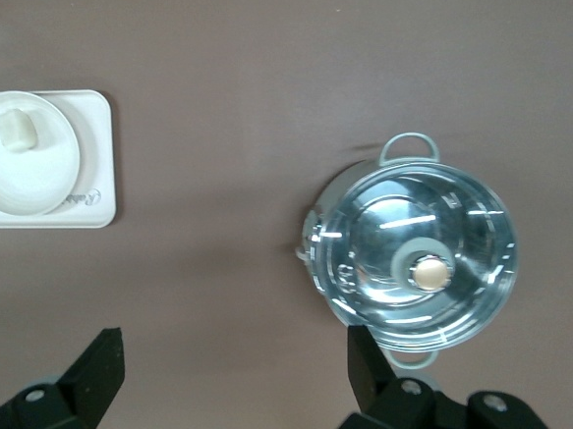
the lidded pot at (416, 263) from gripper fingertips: 31 cm
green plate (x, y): no green plate visible
